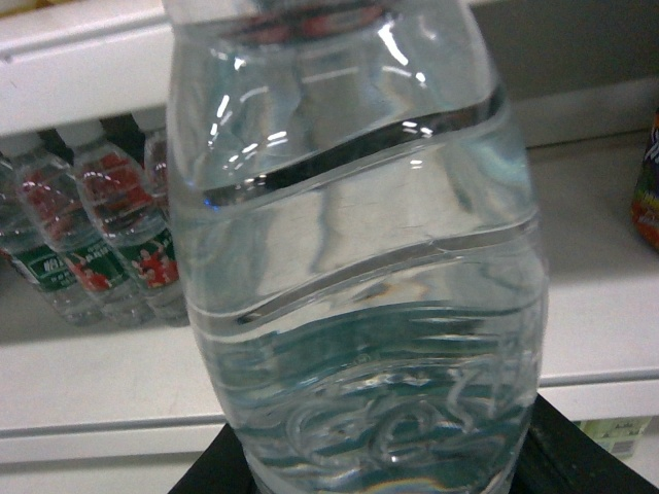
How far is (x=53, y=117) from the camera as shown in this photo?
175 mm

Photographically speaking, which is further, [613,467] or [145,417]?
[145,417]

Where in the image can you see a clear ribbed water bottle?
(356, 258)

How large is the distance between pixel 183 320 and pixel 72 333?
0.147 m

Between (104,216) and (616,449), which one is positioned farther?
(616,449)

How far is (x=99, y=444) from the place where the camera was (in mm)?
369

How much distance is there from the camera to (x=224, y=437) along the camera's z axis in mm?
68

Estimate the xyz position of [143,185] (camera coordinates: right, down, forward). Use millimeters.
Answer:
(-165, -61, 353)

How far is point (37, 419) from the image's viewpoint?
384mm

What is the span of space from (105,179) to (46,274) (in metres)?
0.153

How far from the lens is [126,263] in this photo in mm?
383

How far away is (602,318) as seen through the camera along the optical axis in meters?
0.344

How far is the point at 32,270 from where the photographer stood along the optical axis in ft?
1.351

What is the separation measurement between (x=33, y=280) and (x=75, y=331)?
0.264ft

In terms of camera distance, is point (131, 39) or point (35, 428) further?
point (35, 428)

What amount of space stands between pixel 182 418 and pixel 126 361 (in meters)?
0.109

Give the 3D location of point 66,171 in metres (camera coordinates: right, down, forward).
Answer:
(-0.237, -0.075, 0.359)

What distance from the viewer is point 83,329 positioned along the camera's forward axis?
0.469 meters
